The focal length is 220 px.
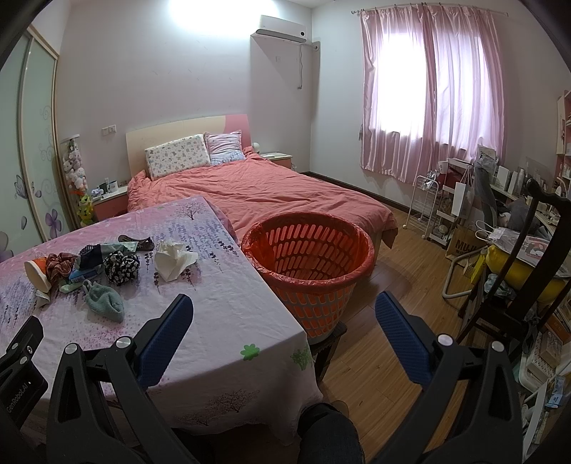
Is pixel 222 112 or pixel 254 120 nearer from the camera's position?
pixel 222 112

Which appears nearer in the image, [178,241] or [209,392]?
[209,392]

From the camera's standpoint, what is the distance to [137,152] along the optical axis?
1800mm

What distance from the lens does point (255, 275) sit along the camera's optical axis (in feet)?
1.123

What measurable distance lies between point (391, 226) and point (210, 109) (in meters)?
2.246

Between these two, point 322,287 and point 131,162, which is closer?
point 322,287

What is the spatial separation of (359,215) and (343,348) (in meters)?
0.690

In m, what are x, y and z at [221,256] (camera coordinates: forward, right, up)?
(0.385, -0.117, -0.043)

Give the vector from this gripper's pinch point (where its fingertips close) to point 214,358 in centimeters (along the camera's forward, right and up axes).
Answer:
(8.1, -8.2, -10.6)

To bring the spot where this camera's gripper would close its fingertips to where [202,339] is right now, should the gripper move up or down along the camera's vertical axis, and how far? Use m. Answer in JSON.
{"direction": "down", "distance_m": 0.095}

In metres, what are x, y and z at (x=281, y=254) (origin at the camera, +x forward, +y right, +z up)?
(0.583, -0.011, -0.059)

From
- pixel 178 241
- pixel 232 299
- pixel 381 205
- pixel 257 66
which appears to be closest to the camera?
pixel 232 299

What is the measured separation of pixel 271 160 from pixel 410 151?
61.16 inches

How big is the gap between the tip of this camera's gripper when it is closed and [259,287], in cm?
19.8

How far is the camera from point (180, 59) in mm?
1656

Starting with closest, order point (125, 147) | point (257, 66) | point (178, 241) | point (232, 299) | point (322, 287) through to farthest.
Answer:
point (232, 299), point (322, 287), point (178, 241), point (125, 147), point (257, 66)

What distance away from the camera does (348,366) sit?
821 millimetres

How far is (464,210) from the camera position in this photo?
1.323 meters

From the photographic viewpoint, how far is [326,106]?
106.66 inches

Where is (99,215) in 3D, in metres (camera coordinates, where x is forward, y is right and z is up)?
(1.582, -1.841, 0.166)

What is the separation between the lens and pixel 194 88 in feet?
6.335

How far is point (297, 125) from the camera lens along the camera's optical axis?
9.567 feet

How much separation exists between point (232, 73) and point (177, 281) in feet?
8.833

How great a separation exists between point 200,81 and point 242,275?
2.538 m

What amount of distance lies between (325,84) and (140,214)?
3031 mm

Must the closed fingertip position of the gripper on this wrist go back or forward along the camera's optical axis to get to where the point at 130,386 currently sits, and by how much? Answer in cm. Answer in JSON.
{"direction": "back", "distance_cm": 8.9}

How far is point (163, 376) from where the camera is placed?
0.179 meters
